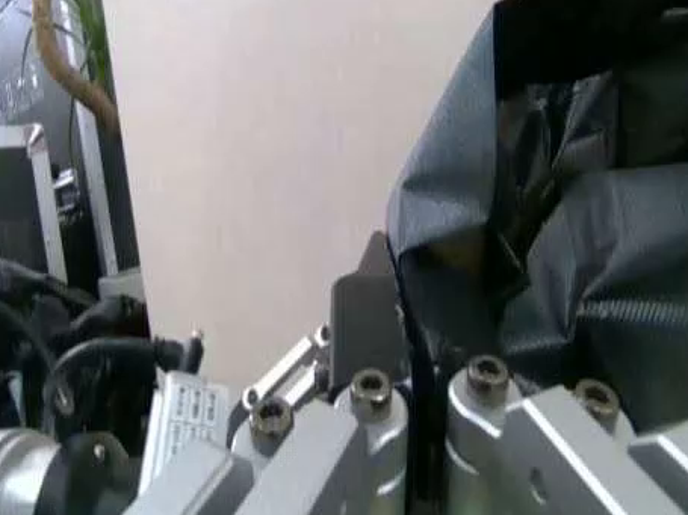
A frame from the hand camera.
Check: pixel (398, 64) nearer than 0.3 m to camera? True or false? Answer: False.
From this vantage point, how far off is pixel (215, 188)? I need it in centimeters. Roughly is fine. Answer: ~53 cm.
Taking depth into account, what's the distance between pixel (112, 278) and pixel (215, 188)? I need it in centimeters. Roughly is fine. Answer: ~79 cm.
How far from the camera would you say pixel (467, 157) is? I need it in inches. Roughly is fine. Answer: ~5 in.
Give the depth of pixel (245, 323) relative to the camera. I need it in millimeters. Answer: ~530 mm.
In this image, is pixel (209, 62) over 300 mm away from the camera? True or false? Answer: True.
